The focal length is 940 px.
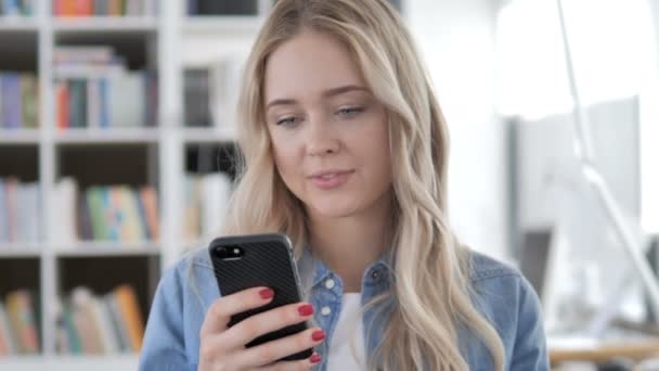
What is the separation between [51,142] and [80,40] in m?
0.47

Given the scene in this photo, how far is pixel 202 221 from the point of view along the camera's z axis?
3438 millimetres

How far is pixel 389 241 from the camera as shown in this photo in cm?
134

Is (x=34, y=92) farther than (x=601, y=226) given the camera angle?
No

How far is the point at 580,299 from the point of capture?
3.36 m

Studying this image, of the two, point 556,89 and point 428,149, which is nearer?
point 428,149

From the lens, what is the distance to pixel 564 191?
4465mm

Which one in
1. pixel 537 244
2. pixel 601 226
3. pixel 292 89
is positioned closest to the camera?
pixel 292 89

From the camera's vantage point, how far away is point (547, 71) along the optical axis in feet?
15.2

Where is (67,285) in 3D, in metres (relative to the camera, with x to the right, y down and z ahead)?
(-1.01, 0.39, 3.63)

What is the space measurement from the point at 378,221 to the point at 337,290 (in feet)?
0.39

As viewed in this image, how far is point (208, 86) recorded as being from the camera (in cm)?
352

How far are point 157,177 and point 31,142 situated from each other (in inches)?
18.3

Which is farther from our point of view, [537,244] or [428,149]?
[537,244]

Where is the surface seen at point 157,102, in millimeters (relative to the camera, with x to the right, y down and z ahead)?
(-631, -305, 3447)

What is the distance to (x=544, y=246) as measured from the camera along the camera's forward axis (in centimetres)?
306

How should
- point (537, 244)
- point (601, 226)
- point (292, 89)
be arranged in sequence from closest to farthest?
point (292, 89), point (537, 244), point (601, 226)

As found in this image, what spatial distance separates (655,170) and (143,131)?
74.6 inches

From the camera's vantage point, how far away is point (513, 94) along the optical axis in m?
5.05

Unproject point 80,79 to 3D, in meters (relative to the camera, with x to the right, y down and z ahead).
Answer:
(-0.91, -0.38, 3.41)

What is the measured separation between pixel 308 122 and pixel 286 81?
0.21 ft

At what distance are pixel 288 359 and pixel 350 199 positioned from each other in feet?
0.76

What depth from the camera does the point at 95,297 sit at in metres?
3.45
